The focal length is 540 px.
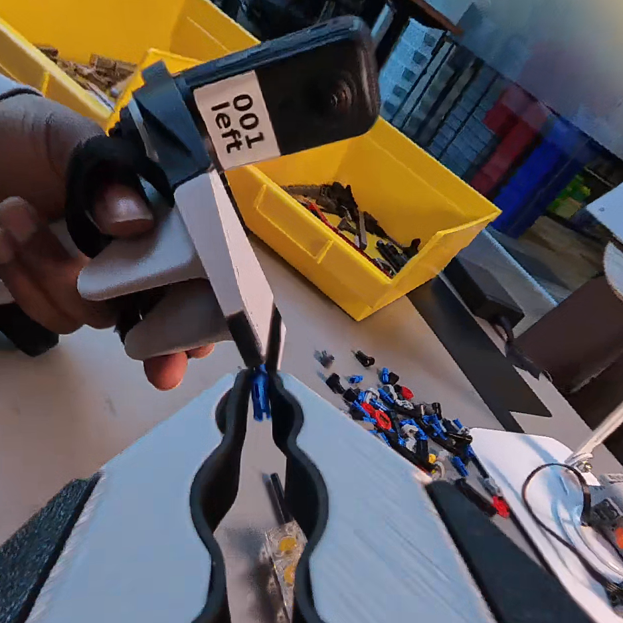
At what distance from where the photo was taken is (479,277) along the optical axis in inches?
29.13

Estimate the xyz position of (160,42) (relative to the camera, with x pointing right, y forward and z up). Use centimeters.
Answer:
(-17.9, 69.5, 29.5)

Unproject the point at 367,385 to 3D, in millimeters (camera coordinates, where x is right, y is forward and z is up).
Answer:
(43, 422, -63)

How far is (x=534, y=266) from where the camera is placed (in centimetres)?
500.4

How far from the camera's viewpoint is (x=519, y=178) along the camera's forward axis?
5273mm

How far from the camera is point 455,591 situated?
0.071 m

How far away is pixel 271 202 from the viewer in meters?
0.495

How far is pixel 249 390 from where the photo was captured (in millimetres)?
132

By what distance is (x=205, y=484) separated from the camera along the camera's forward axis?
90 millimetres

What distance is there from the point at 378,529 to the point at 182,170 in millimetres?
138

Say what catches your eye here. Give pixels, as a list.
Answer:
- blue pin (258, 396)

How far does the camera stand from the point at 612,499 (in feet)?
1.323
